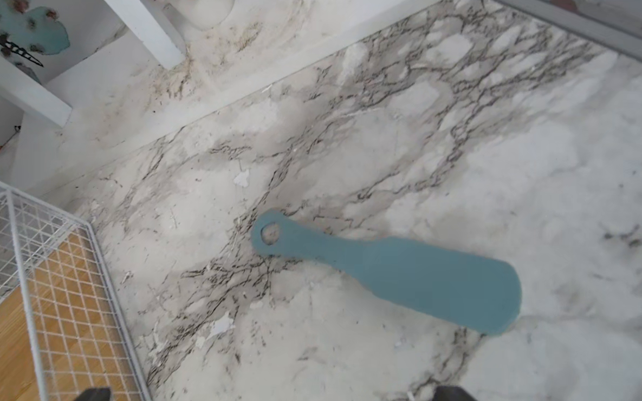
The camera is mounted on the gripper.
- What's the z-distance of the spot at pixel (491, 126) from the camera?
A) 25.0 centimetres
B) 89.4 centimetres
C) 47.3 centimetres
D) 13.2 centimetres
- A
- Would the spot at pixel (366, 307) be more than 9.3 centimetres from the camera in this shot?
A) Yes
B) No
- A
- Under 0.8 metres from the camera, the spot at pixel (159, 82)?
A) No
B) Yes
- B
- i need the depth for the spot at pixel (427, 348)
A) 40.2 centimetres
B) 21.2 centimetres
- B
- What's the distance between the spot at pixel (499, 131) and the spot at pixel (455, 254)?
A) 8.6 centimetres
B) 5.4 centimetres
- A
